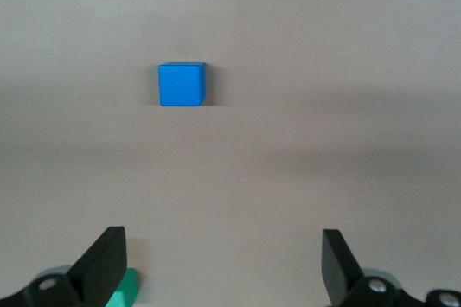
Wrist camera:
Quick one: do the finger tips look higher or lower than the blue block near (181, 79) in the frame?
lower
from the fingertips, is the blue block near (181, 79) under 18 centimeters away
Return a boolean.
false
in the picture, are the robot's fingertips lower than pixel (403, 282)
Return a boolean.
false
